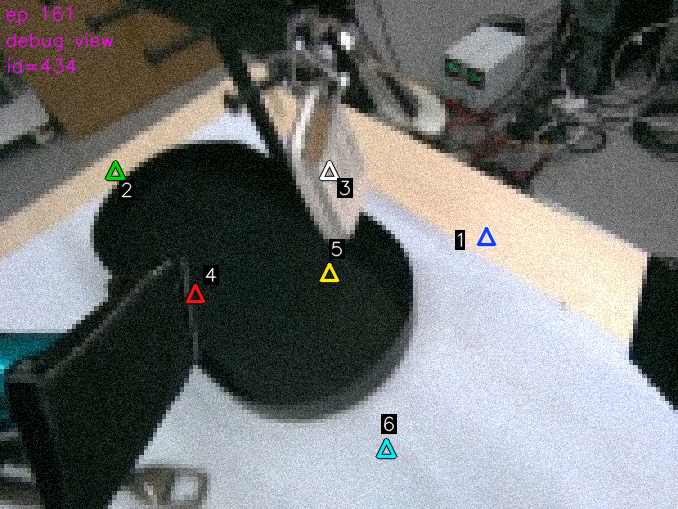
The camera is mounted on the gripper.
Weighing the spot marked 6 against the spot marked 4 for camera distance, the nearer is the spot marked 6.
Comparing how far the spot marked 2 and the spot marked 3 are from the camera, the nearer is the spot marked 3.
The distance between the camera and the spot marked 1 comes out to 0.360 m.
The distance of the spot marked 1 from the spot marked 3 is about 0.207 m.
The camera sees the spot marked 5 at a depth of 0.345 m.
